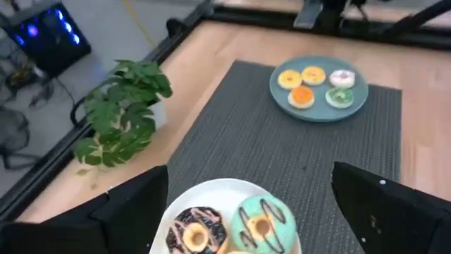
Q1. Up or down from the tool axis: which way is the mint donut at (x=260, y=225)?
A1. down

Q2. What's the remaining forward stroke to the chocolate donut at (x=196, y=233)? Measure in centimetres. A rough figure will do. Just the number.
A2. 14

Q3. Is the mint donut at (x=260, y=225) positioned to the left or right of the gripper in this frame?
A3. right

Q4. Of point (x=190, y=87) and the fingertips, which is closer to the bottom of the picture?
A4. the fingertips

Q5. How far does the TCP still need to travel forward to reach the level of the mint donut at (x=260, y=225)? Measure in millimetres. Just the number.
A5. 136

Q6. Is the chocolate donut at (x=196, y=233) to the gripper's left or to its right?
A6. left

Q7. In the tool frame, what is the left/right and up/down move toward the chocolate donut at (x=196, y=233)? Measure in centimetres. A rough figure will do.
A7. 5 left, then 18 down

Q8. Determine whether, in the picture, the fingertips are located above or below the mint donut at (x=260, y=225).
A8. above

